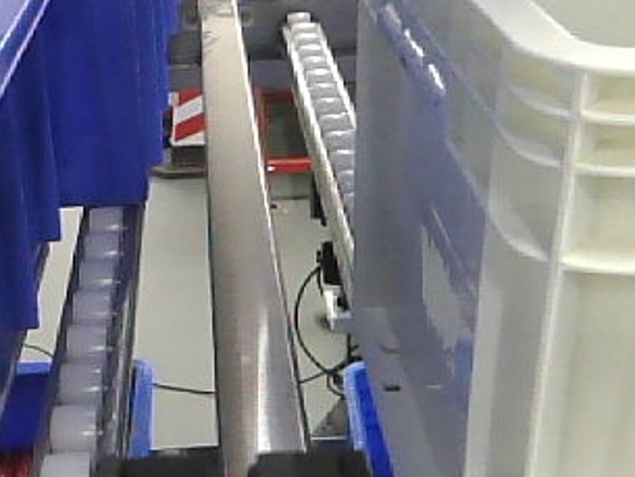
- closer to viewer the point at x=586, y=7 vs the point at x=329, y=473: The point at x=329, y=473
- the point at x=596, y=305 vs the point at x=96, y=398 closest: The point at x=596, y=305
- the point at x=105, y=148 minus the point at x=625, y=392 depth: 14.2 inches
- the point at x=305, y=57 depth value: 36.3 inches
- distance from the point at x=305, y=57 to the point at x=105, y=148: 13.0 inches
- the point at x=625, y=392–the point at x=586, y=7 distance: 10.3 inches
